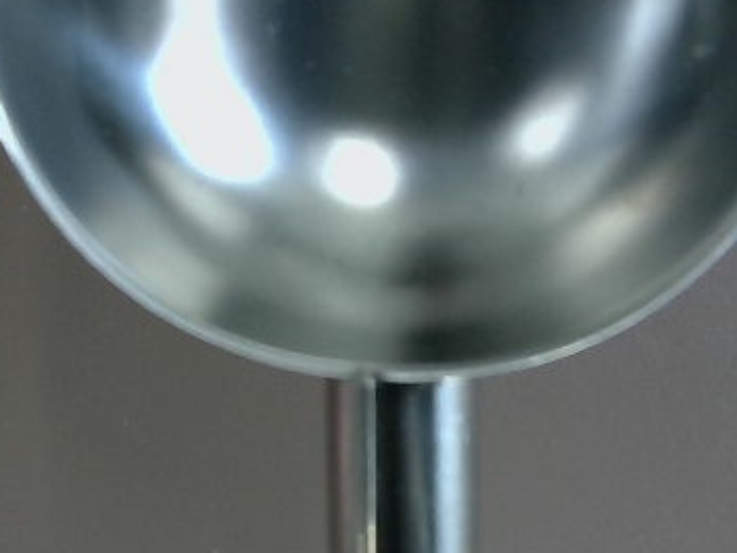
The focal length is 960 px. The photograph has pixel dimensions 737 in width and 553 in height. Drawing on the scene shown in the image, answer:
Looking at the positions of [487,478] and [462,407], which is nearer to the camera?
[462,407]

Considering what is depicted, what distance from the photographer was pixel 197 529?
0.23 metres

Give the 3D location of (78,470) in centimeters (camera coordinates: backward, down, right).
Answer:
(-22.2, 4.6, -6.8)

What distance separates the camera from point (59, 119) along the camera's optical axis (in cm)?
11.5

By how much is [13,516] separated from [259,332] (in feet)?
0.46

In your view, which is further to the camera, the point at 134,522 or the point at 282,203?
the point at 134,522

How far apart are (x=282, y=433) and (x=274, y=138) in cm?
10.9

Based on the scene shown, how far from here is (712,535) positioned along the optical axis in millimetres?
232

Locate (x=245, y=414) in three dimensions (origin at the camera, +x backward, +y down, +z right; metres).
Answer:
(-0.222, 0.032, -0.029)

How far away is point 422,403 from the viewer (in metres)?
0.11

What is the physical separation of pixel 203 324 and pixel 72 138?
2.8 centimetres

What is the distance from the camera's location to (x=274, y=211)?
0.13 m

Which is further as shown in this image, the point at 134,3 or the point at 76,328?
the point at 76,328

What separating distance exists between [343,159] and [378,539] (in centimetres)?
5.1

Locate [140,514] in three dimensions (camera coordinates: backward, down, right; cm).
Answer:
(-22.4, 5.6, -5.4)

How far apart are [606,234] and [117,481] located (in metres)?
0.14

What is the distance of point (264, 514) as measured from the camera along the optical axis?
22.6 centimetres

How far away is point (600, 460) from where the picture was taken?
22.8 cm

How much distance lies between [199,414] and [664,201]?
0.13m

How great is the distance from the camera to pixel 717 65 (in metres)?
0.13

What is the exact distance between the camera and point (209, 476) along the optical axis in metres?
0.22
